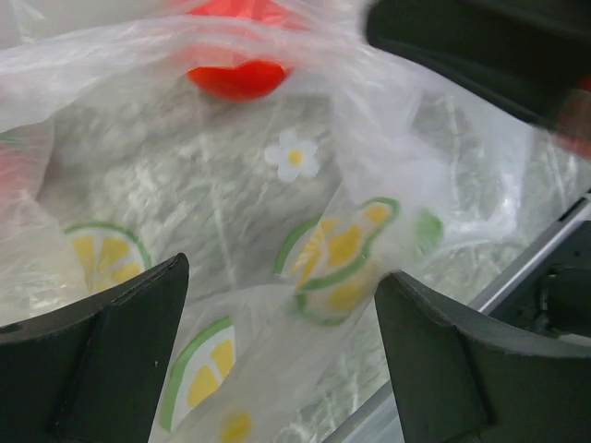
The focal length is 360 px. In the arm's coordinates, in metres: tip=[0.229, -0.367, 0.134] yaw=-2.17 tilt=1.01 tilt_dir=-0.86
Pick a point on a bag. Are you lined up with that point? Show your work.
Bag: at (231, 212)
Spot straight below the gripper: (225, 260)
Gap right in the picture ≈ 0.003 m
Gap up in the picture ≈ 0.035 m
Picture right, in the arm's axes = (cos(yaw), sin(yaw)) = (cos(-2.17), sin(-2.17)) = (-0.564, -0.826)
Picture up, in the arm's axes = (-sin(yaw), cos(yaw)) = (0.826, -0.564)
Move = gap right × picture right + gap up × picture up = 0.003 × (-0.564, -0.826) + 0.035 × (0.826, -0.564) = (0.027, -0.022) m
New position = tip + move = (0.229, -0.367) + (0.027, -0.022) = (0.256, -0.389) m
Length of the move = √(0.027² + (-0.022)²) = 0.035 m
Lined up (within 0.02 m)? 0.035 ≥ 0.02, so no
